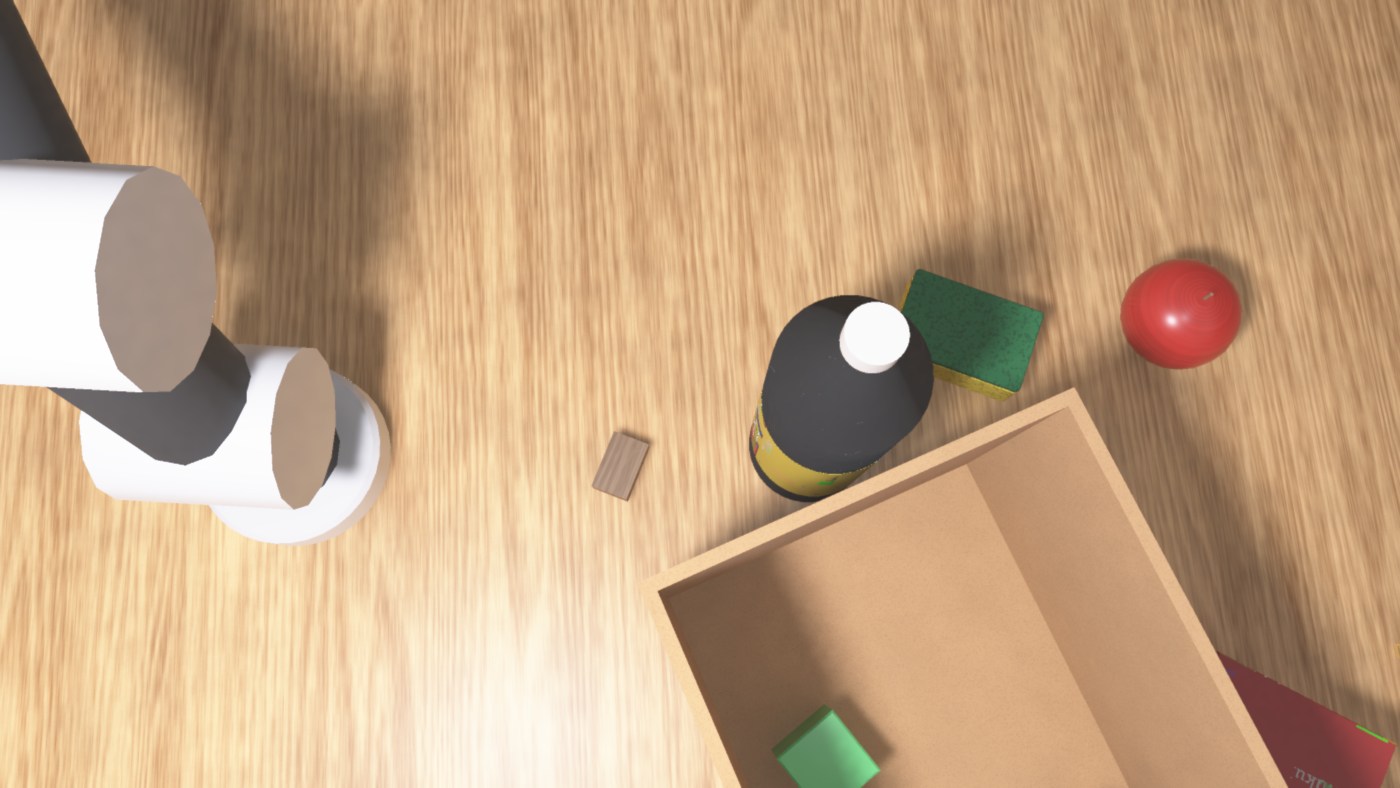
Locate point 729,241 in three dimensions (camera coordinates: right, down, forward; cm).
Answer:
(2.3, -12.1, 81.0)

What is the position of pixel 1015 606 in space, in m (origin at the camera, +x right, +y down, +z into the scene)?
(0.230, 0.155, 0.748)

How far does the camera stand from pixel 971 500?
0.764 m

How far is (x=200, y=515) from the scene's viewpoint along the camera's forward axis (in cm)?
76.3

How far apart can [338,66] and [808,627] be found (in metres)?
0.586

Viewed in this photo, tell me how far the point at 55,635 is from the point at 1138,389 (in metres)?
0.826

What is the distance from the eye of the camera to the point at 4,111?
462 mm

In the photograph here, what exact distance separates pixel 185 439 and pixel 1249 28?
85.9cm

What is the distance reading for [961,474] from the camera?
768 mm

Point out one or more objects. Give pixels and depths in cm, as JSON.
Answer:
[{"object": "block", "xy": [620, 466], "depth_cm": 75.6}, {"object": "sponge", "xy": [972, 334], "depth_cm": 75.3}]

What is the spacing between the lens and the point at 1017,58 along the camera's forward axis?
33.25 inches

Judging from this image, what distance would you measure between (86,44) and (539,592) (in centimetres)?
59.1

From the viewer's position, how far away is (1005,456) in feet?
2.241

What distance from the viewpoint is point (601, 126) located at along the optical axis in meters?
0.831

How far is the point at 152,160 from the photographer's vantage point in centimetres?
82.4

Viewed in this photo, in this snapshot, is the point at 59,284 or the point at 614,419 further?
the point at 614,419

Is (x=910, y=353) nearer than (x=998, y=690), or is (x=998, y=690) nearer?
(x=910, y=353)

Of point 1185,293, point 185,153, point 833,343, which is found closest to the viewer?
point 833,343
